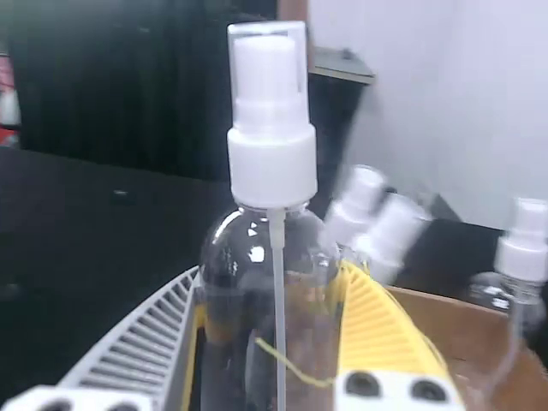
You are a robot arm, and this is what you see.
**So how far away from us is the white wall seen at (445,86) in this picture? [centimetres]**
about 143.6 cm

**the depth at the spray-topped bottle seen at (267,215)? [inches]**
about 4.0 in

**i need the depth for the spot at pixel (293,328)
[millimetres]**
about 105 mm

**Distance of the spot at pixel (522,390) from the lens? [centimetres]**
about 24.1 cm

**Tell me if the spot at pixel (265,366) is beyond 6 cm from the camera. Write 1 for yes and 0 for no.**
1

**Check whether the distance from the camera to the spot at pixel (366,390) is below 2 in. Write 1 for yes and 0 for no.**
0

